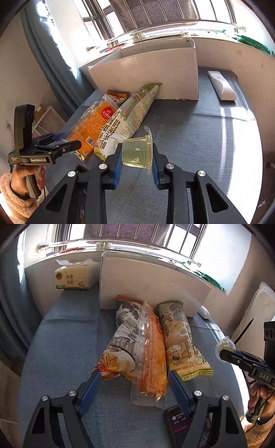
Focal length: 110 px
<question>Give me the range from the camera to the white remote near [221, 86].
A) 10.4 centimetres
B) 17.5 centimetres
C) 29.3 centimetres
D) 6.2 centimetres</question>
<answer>B</answer>
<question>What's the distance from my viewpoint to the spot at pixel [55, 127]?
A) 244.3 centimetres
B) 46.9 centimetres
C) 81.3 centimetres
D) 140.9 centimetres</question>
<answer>C</answer>
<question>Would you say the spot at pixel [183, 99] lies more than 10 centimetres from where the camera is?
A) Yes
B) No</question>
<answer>A</answer>
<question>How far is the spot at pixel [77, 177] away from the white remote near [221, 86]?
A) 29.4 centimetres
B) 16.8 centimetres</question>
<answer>A</answer>
